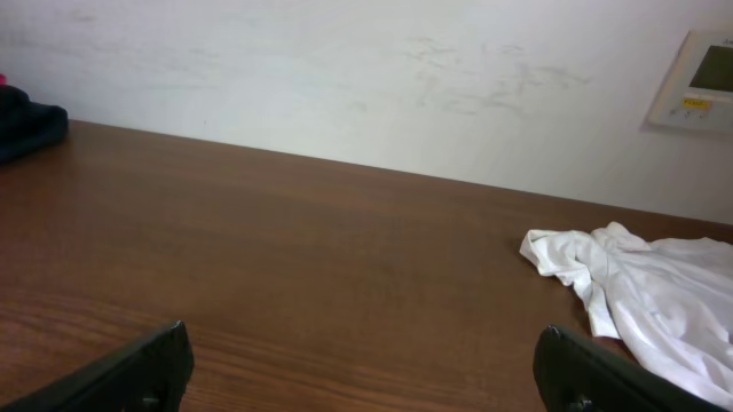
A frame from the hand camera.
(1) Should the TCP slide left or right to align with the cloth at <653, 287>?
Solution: For the cloth at <653, 287>, it's right.
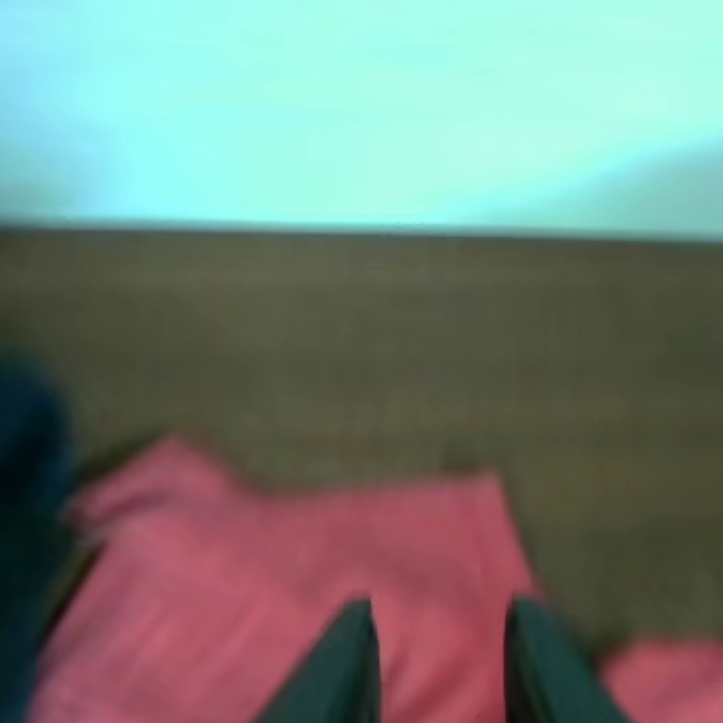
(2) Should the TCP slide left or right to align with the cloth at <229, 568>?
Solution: For the cloth at <229, 568>, it's left.
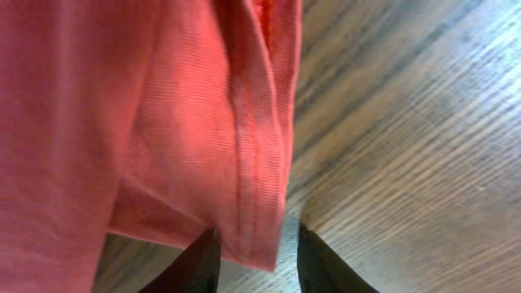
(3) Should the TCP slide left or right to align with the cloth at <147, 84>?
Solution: For the cloth at <147, 84>, it's left.
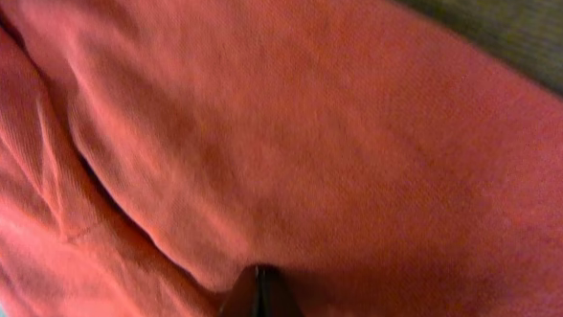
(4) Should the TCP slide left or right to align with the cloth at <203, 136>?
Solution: For the cloth at <203, 136>, it's left.
